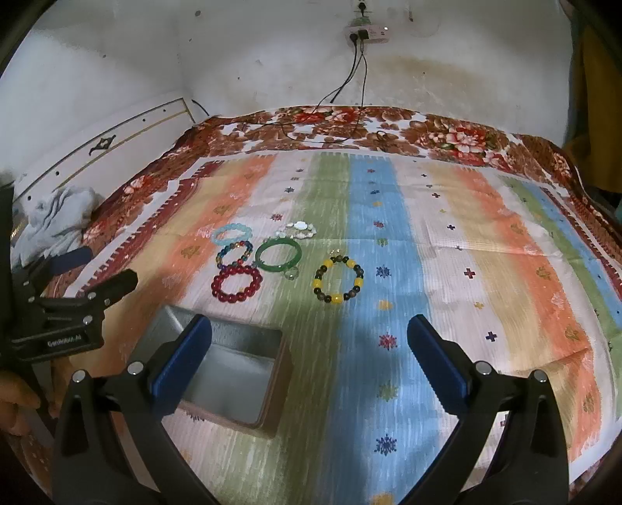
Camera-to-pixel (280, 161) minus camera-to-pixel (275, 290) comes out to 13.6 in.
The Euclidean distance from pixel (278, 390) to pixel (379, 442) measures 4.3 in.
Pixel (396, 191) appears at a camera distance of 19.8 in.
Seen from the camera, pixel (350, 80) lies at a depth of 34.1 in.
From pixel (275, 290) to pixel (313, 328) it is 3.1 in.
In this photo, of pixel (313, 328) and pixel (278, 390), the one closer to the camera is pixel (278, 390).
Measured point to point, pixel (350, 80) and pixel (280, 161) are 23.8 in apart.
